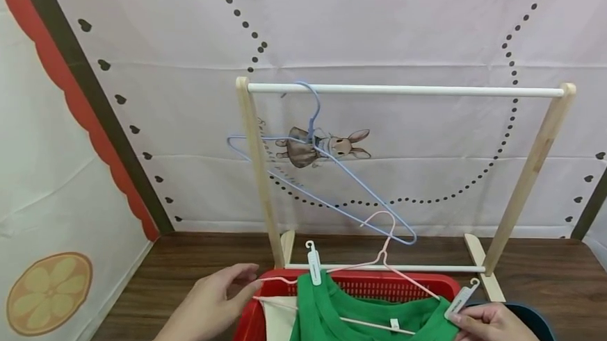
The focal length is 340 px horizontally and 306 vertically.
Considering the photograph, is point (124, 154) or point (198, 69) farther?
point (124, 154)

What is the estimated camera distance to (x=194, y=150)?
0.68 m

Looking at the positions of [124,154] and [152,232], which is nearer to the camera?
[124,154]

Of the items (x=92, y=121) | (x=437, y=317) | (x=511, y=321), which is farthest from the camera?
(x=92, y=121)

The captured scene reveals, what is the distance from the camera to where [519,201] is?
0.51 meters

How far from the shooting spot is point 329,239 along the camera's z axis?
78.6 cm

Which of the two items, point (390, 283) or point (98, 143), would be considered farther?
point (98, 143)

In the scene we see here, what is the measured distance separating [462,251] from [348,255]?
0.872 feet

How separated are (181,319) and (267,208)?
0.21 meters

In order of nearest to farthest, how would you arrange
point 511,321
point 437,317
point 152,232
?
1. point 511,321
2. point 437,317
3. point 152,232

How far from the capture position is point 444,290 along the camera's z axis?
529 mm

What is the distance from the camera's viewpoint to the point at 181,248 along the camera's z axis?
0.83 meters

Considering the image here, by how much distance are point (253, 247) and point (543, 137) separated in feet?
2.18

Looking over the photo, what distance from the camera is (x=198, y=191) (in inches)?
29.96

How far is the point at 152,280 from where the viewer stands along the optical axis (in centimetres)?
74.7

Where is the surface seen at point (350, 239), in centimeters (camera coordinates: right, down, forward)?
(11.1, 17.8, 77.8)

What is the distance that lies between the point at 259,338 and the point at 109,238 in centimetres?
35.7

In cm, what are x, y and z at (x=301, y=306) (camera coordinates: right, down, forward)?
(0.0, 22.5, 51.4)

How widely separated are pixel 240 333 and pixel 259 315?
0.04 metres

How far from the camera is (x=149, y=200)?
79.6 cm

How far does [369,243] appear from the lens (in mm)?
776

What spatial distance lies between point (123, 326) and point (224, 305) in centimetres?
33.3

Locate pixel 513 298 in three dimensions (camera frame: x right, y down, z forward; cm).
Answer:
(40.2, 27.6, 58.9)
